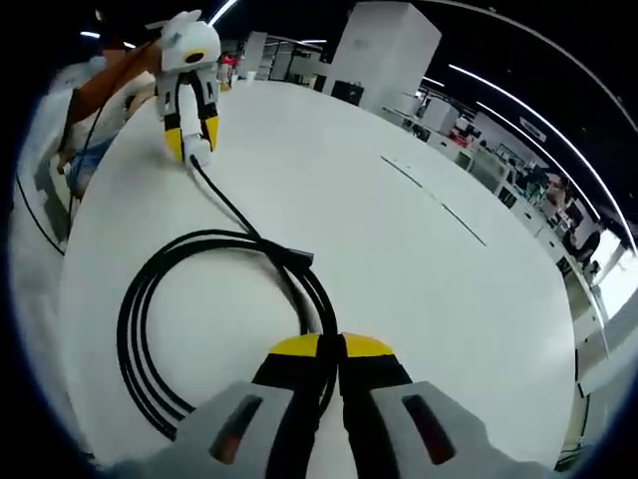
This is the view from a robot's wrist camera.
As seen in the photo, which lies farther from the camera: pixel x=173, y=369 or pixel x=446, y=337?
That's pixel x=446, y=337.
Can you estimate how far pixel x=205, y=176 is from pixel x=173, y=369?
That's roughly 8.1 inches.
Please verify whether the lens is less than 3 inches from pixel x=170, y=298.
nope
